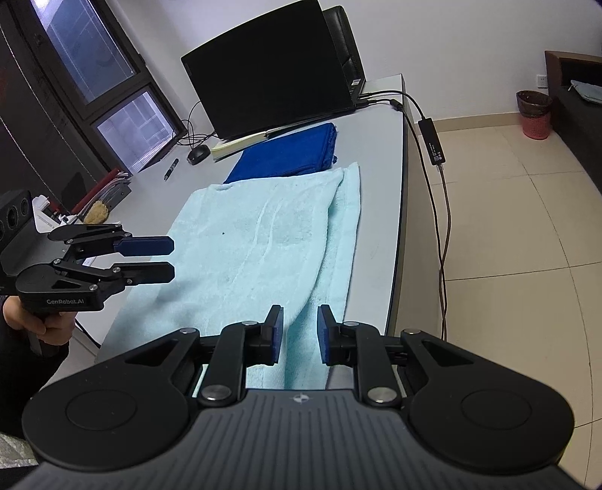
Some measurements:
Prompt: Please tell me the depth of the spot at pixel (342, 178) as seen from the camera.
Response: ~30.9 cm.

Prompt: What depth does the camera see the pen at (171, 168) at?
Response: ~76.5 cm.

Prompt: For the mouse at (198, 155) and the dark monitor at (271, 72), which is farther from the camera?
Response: The mouse.

